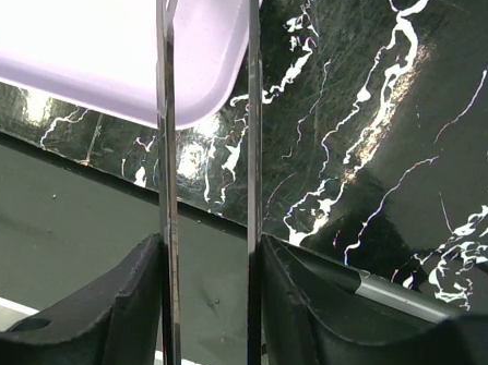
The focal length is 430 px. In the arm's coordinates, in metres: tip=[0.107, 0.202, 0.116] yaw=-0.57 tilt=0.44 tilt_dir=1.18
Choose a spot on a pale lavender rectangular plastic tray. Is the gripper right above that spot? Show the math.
Pale lavender rectangular plastic tray: pixel (44, 8)
Going straight down, the gripper lands at: (227, 143)
Gap right in the image ≈ -0.092 m
Gap up in the image ≈ 0.074 m
Image right, in the arm's axes = (cos(yaw), sin(yaw)) = (cos(-0.57), sin(-0.57)) = (0.842, -0.540)
Image up, in the arm's axes = (-sin(yaw), cos(yaw)) = (0.540, 0.842)
Move = gap right × image right + gap up × image up = -0.092 × (0.842, -0.540) + 0.074 × (0.540, 0.842) = (-0.038, 0.112) m
New position = tip + move = (0.107, 0.202) + (-0.038, 0.112) = (0.069, 0.314) m
Distance to move = √((-0.038)² + 0.112²) = 0.118 m
Lined up (within 0.02 m)? 0.118 ≥ 0.02, so no
